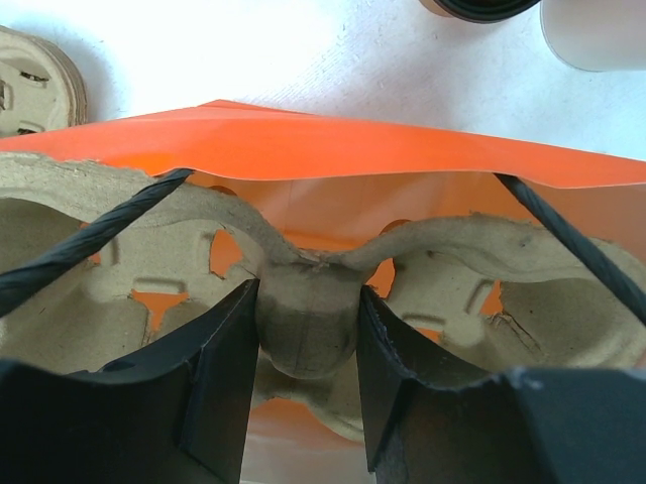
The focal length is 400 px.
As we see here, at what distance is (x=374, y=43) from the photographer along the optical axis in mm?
311

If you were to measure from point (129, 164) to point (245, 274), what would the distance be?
67 millimetres

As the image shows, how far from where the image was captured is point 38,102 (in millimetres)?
313

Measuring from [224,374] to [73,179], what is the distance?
0.197 feet

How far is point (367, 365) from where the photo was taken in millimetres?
93

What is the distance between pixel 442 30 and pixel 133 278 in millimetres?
289

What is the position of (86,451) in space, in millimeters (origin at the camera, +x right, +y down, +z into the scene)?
(-27, 23, 45)

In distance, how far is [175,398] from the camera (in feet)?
0.202

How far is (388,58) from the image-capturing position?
0.315 metres

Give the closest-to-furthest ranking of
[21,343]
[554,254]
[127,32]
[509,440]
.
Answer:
[509,440] → [554,254] → [21,343] → [127,32]

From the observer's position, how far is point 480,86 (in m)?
0.321

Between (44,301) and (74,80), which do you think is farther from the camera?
(74,80)

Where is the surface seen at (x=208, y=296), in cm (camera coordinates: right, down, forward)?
(-4.5, 2.0, 16.0)

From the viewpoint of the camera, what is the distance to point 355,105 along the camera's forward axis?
0.330 m

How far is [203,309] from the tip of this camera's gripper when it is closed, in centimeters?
4.5

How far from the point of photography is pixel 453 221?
0.346ft

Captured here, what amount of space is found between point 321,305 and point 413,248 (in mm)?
32

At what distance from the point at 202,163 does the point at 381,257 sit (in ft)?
0.175

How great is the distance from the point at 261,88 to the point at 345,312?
0.260 m

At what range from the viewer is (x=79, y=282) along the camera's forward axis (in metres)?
0.152

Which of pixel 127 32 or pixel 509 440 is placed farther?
pixel 127 32

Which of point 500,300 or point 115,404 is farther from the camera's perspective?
point 500,300

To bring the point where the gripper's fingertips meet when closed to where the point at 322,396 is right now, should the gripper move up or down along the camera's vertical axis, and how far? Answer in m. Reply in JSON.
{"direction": "down", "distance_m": 0.039}

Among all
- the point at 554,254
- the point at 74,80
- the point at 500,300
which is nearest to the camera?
the point at 554,254

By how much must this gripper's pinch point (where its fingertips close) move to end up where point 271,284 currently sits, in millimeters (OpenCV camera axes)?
(-10, -5, -28)

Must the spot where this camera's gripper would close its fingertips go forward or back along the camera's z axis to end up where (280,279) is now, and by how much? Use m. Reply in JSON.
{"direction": "back", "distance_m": 0.030}

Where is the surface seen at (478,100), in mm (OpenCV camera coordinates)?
(131, -121, 326)
